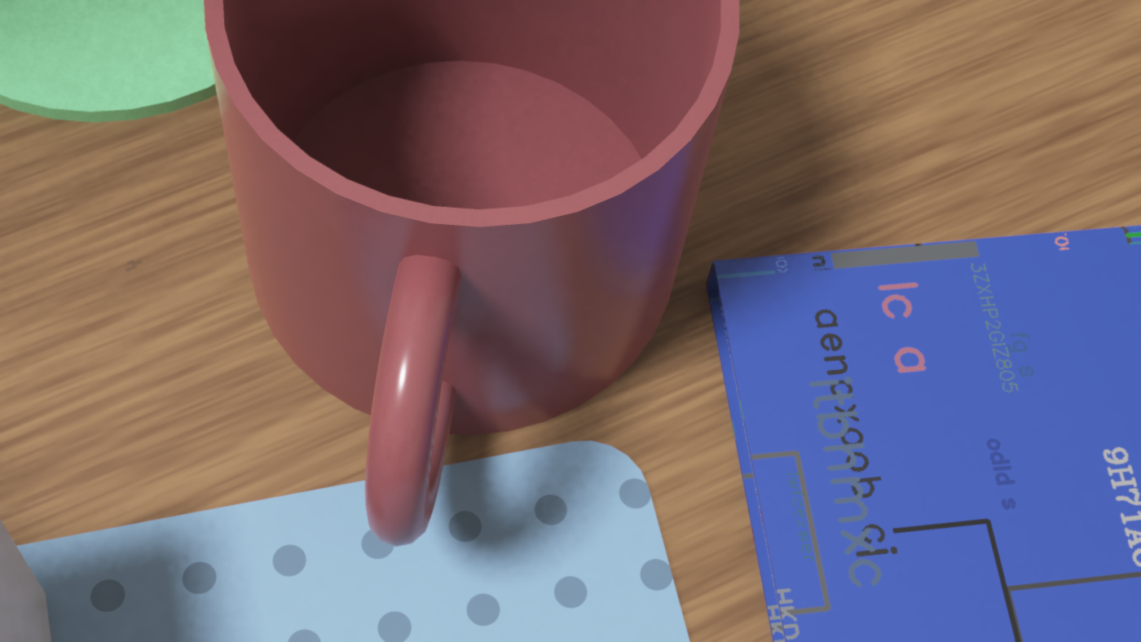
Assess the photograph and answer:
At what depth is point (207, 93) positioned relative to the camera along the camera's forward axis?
14.46 inches

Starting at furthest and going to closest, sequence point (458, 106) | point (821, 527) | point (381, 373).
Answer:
point (458, 106)
point (821, 527)
point (381, 373)

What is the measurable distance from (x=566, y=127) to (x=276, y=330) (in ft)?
0.243

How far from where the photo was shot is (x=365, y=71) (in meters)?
0.365

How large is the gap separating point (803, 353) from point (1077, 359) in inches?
2.11

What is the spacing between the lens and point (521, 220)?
0.882 feet

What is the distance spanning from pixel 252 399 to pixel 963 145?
157 mm

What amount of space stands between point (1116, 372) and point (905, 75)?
0.082m

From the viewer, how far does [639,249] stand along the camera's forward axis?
0.974 feet

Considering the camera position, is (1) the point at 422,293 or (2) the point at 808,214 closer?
(1) the point at 422,293

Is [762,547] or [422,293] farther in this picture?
[762,547]

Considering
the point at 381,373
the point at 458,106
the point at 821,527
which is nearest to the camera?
the point at 381,373

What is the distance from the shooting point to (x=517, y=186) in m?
0.360

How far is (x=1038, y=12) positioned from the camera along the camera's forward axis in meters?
0.395

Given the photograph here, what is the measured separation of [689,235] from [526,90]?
46mm

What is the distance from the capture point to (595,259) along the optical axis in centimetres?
28.8

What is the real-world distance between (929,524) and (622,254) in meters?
0.082

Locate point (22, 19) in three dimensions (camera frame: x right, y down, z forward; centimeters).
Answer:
(-11.3, -6.2, 37.0)

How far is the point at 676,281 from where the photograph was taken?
0.358 metres

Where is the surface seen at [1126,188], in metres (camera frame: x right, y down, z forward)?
(0.117, -0.028, 0.376)

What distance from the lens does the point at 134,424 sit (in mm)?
336

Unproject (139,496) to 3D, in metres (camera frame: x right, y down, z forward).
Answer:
(-0.079, 0.032, 0.330)
